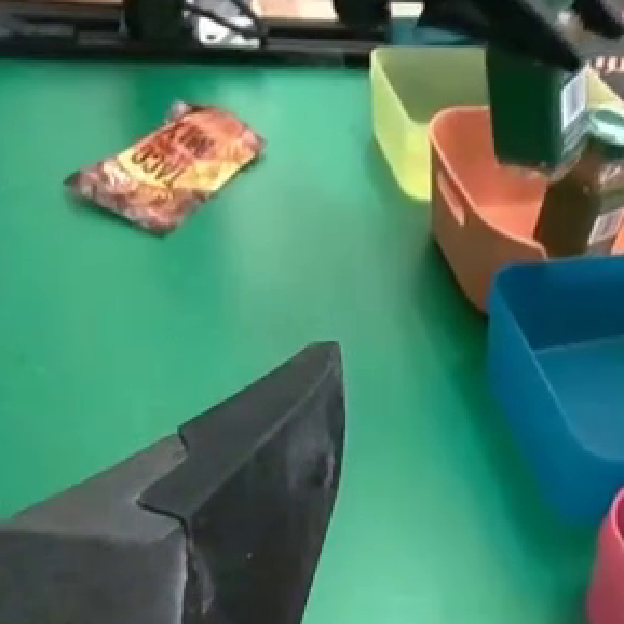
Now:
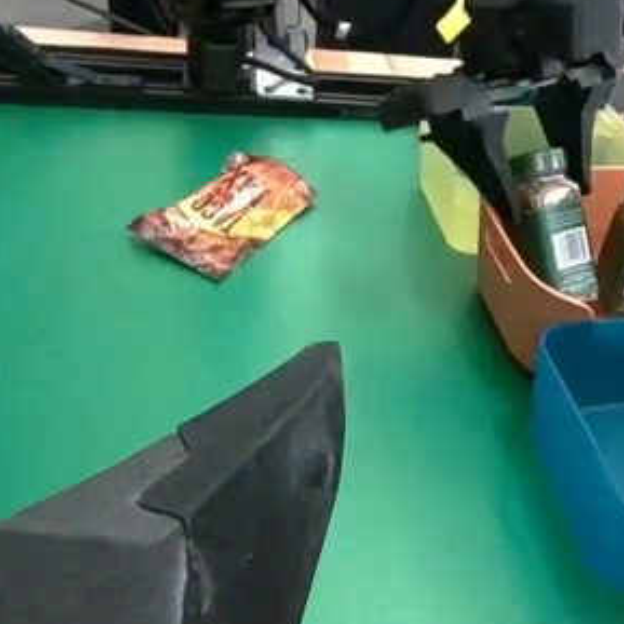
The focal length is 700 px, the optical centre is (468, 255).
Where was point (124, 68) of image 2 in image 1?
[55, 16]
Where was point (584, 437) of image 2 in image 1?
[536, 375]
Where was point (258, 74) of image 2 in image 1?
[200, 21]
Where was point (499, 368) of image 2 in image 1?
[455, 312]
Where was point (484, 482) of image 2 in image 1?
[440, 426]
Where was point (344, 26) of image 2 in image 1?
out of view
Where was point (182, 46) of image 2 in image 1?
out of view
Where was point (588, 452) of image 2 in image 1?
[540, 390]
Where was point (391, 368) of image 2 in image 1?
[344, 316]
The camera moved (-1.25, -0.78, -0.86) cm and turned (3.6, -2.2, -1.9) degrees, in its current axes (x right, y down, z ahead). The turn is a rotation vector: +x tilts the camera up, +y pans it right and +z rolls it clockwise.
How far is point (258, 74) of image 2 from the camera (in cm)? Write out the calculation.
Match in image 1: (200, 21)
Lens distortion: small
Corrected for the turn = (200, 21) rotated by (-3.6, 2.2, 1.9) degrees = (242, 64)
Parallax in x = 242 − 258 = -16 px
Pixels from centre = 242 − 468 = -226 px
Depth = (focal length × move right − pixels from centre × move ahead) ÷ parallax = (700 × (-1.25) − (-226) × (-0.86)) ÷ (-16) = (-875 − 194.36) ÷ (-16) = -1069.36 ÷ (-16) = 66.8 cm
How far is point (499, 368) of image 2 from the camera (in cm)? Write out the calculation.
Match in image 1: (455, 312)
Lens distortion: small
Corrected for the turn = (455, 312) rotated by (-3.6, 2.2, 1.9) degrees = (479, 357)
Parallax in x = 479 − 499 = -20 px
Pixels from centre = 479 − 468 = 11 px
Depth = (focal length × move right − pixels from centre × move ahead) ÷ parallax = (700 × (-1.25) − 11 × (-0.86)) ÷ (-20) = (-875 − (-9.46)) ÷ (-20) = -865.54 ÷ (-20) = 43.3 cm
